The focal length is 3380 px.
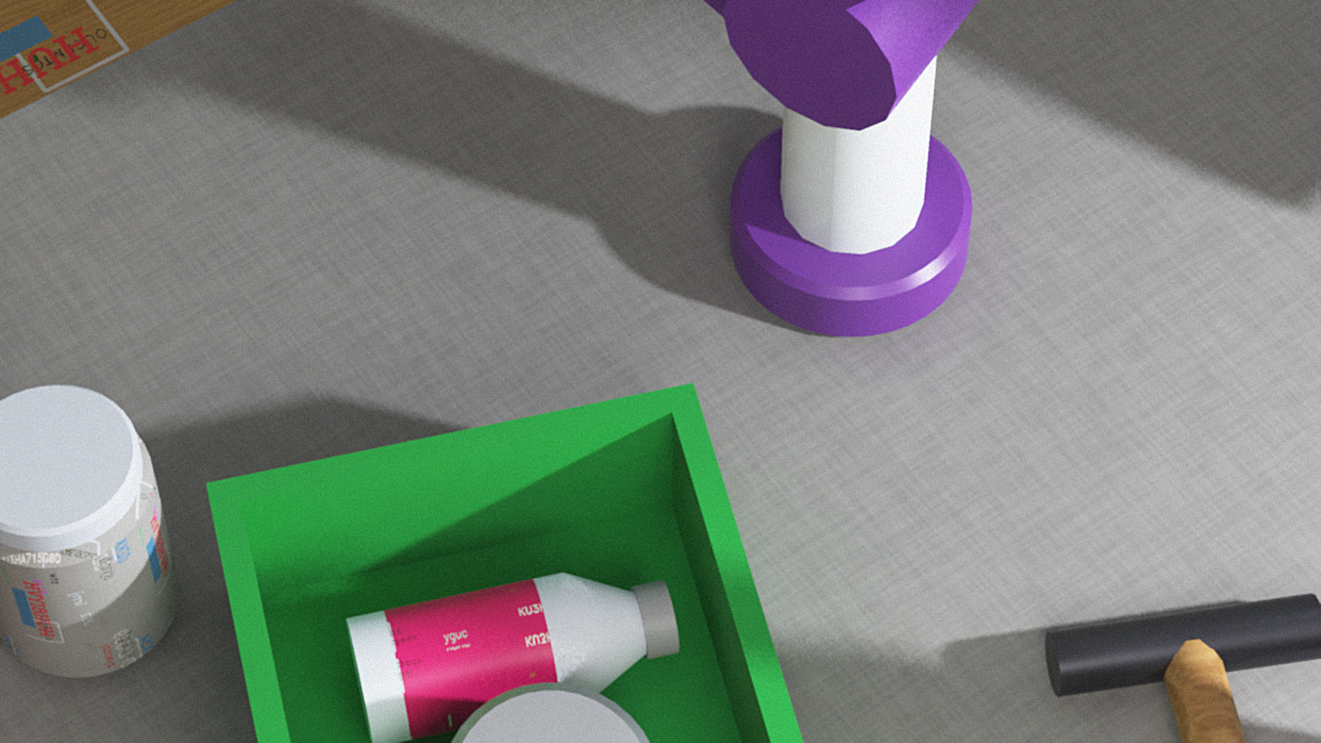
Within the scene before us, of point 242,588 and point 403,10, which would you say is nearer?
point 242,588

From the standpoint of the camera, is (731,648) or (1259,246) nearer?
(731,648)

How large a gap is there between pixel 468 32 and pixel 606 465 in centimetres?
28.5

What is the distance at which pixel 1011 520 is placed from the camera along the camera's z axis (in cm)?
142.2

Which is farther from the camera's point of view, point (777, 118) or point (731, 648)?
point (777, 118)

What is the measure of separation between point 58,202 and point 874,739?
1.481 ft

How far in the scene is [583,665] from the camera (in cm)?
133.3

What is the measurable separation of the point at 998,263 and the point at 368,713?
0.366 metres

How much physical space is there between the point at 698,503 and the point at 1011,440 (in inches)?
6.78

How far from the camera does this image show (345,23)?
1.583m

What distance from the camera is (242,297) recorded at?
149.2cm

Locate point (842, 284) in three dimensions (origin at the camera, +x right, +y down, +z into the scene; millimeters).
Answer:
(78, -37, 1450)

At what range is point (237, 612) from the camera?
1.312m

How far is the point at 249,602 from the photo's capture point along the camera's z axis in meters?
1.315

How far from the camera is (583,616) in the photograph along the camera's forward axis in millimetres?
1335

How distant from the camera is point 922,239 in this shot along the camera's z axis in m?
1.463

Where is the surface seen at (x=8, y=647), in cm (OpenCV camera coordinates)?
(-26.7, 11.3, 138.3)

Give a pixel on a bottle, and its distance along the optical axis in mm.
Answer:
(500, 648), 1328 mm
